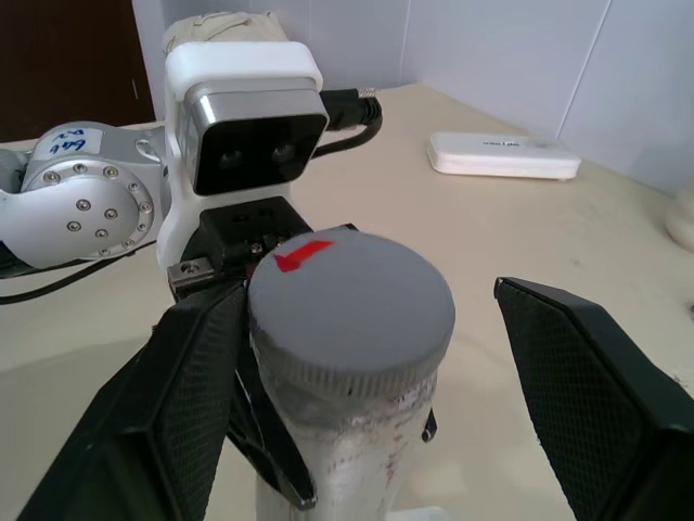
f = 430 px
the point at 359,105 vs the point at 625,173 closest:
point at 359,105
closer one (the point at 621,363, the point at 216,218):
point at 621,363
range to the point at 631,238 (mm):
471
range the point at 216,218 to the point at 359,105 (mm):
70
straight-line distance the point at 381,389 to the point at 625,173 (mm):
683
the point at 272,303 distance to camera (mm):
91
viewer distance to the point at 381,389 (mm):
82
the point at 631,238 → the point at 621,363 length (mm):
499
